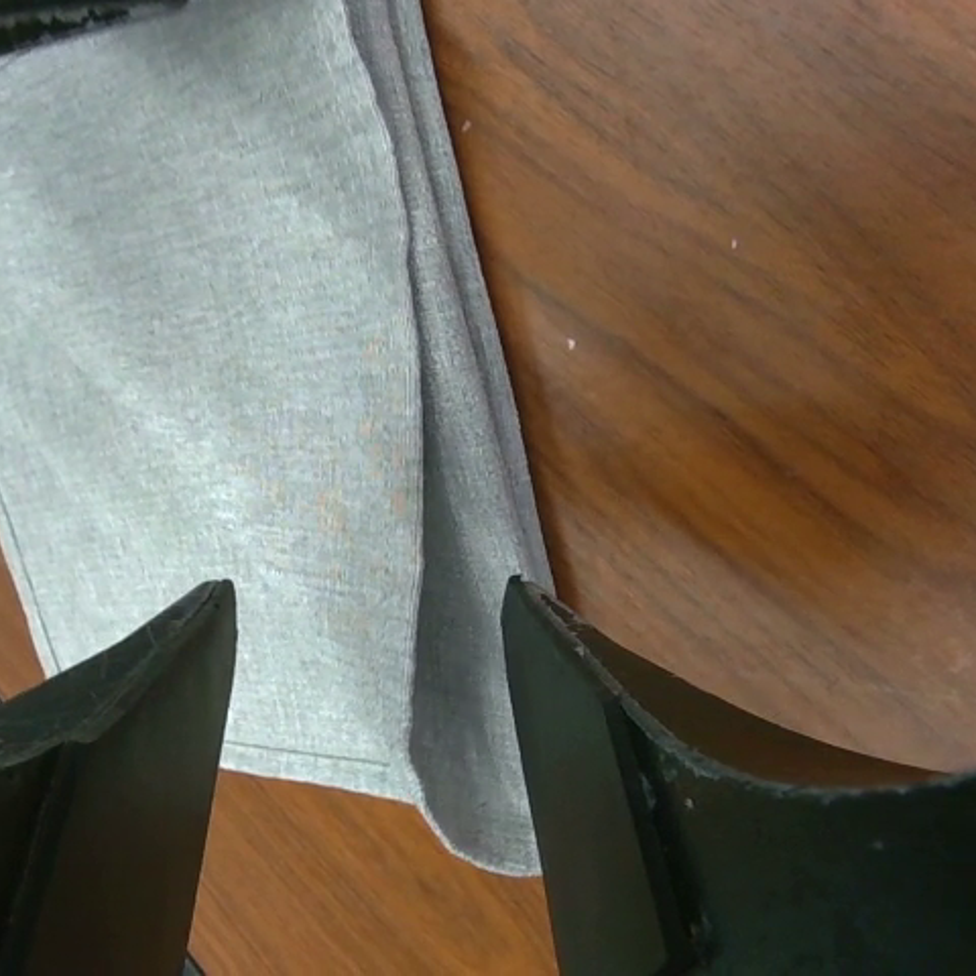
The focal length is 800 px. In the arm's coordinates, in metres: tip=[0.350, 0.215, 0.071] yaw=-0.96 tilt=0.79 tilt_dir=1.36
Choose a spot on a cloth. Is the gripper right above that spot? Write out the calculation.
Cloth: pixel (169, 245)
Going straight down, the gripper lands at: (492, 517)
Error right in the picture ≈ -0.103 m
Error up in the picture ≈ 0.060 m
Picture right, in the arm's axes = (cos(yaw), sin(yaw)) = (cos(-0.96), sin(-0.96)) = (0.574, -0.819)
Picture up, in the arm's axes = (-sin(yaw), cos(yaw)) = (0.819, 0.574)
Move = error right · picture right + error up · picture up = -0.103 · (0.574, -0.819) + 0.060 · (0.819, 0.574) = (-0.010, 0.119) m
New position = tip + move = (0.350, 0.215) + (-0.010, 0.119) = (0.340, 0.334) m
Distance to move = √((-0.010)² + 0.119²) = 0.119 m
Lined up (within 0.02 m)? 0.119 ≥ 0.02, so no
